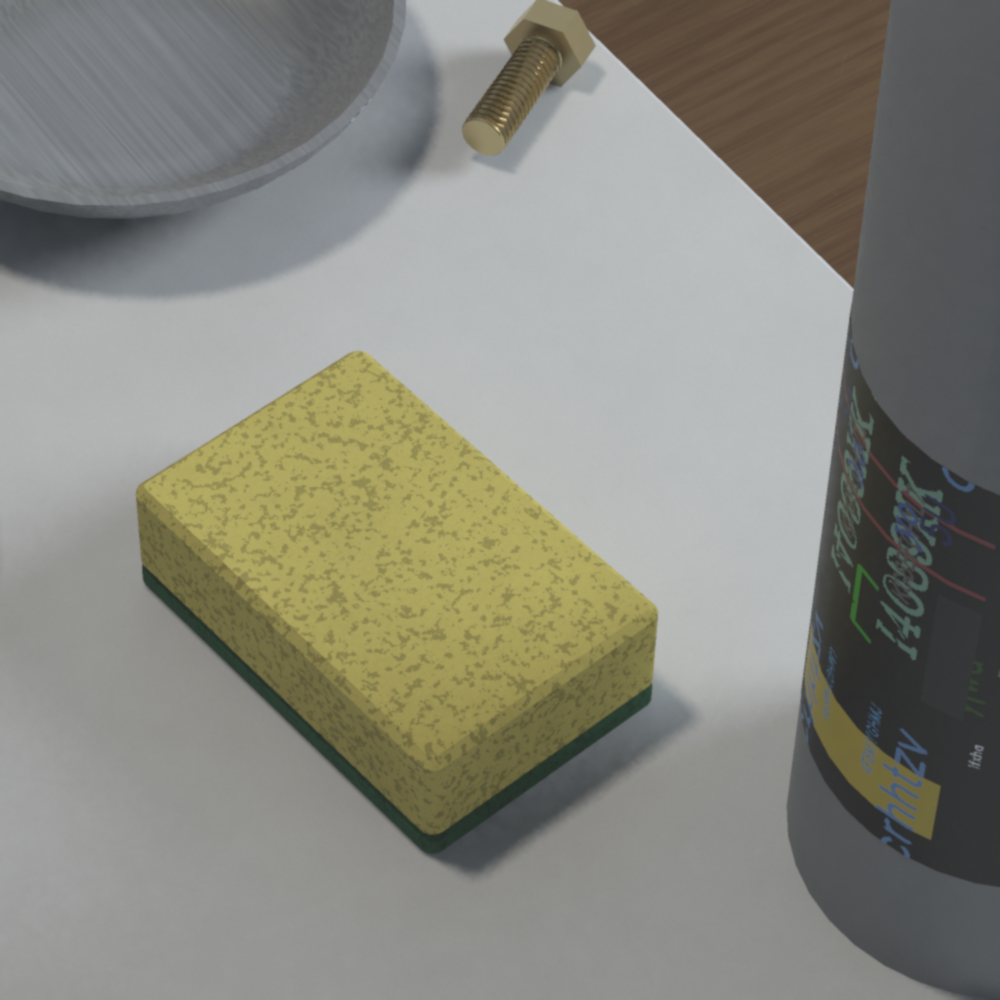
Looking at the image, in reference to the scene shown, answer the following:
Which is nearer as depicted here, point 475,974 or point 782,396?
point 475,974

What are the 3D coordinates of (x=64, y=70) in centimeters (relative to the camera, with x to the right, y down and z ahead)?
(-10.8, -10.7, 96.0)

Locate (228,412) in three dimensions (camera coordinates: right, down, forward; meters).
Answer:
(-0.063, -0.020, 0.894)

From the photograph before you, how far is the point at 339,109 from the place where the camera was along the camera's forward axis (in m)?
0.933

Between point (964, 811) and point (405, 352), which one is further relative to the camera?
point (405, 352)

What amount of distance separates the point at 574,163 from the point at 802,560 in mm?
134

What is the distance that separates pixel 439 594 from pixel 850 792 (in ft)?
0.338

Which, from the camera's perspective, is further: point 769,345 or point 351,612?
point 769,345

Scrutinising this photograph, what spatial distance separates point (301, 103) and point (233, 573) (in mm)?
171

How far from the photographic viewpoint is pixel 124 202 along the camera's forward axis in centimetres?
89.5

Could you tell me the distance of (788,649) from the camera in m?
0.852

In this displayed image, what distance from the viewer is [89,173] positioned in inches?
36.88

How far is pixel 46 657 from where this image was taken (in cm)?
84.7

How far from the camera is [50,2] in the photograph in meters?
0.975

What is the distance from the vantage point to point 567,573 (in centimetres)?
82.3

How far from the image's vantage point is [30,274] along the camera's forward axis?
36.24 inches

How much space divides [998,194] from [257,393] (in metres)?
0.303

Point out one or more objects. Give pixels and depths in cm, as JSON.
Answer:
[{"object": "bolt", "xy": [528, 72], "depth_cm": 94.8}]
